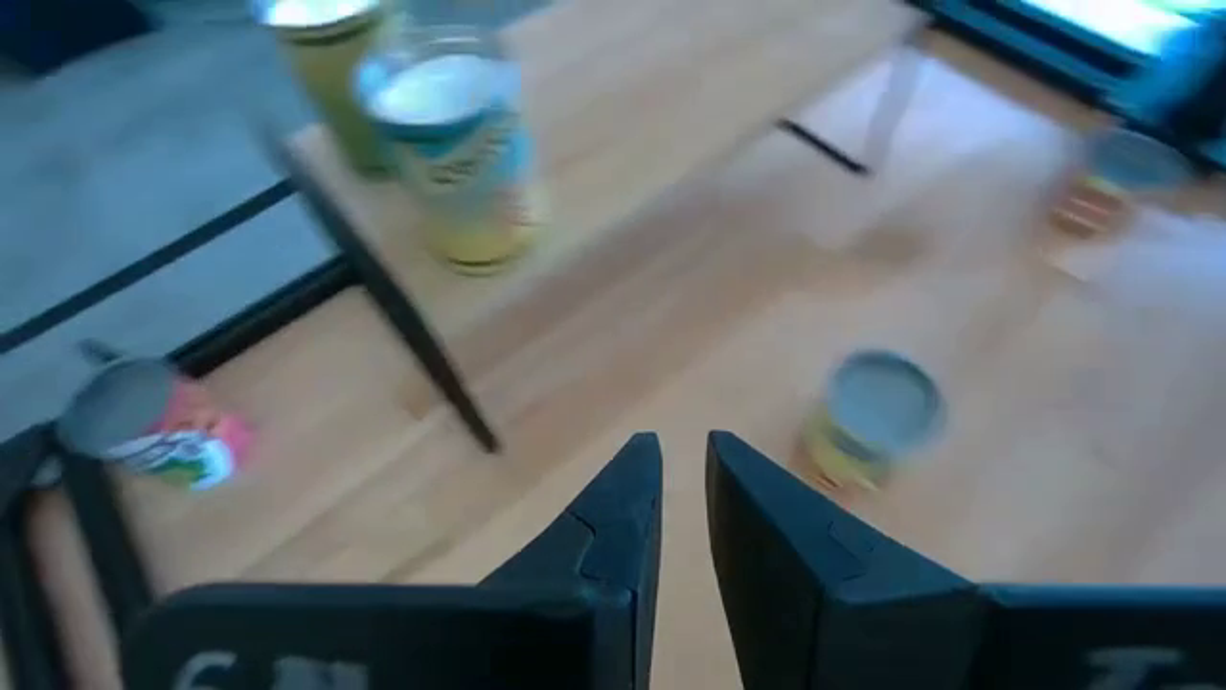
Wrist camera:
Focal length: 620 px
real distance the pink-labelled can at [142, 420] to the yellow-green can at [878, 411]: 44 centimetres
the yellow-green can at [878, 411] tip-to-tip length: 8 centimetres
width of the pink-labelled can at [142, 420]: 7 centimetres
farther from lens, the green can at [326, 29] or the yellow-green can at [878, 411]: the yellow-green can
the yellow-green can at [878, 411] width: 6 centimetres
